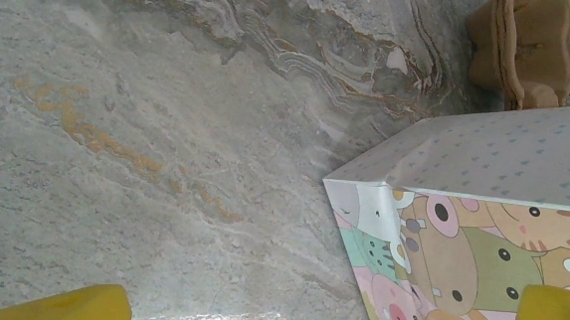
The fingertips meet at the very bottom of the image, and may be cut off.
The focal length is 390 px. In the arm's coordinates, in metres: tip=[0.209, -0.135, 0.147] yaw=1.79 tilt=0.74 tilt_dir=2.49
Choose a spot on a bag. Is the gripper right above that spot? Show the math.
Bag: at (491, 221)
Spot straight below the gripper: (176, 228)
Error right in the image ~ 0.093 m
Error up in the image ~ 0.010 m
Image right, in the arm's axes = (cos(yaw), sin(yaw)) = (cos(1.79), sin(1.79)) = (-0.217, 0.976)
Image up, in the arm's axes = (-sin(yaw), cos(yaw)) = (-0.976, -0.217)
Move = error right * image right + error up * image up = 0.093 * (-0.217, 0.976) + 0.010 * (-0.976, -0.217) = (-0.030, 0.089) m
Target = tip + move = (0.209, -0.135) + (-0.030, 0.089) = (0.179, -0.046) m
Distance to move = sqrt((-0.030)**2 + 0.089**2) = 0.094 m
Lined up (within 0.02 m)? 0.094 >= 0.02, so no
